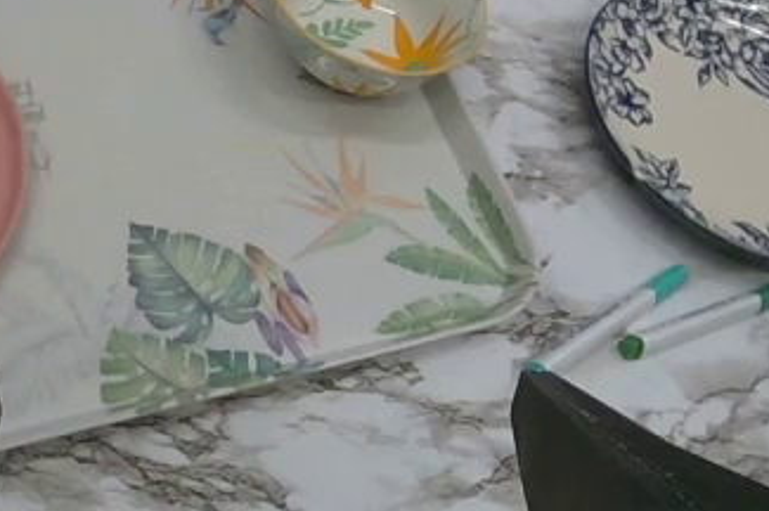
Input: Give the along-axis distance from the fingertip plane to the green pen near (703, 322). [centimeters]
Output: 20.9
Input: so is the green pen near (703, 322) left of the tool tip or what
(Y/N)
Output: N
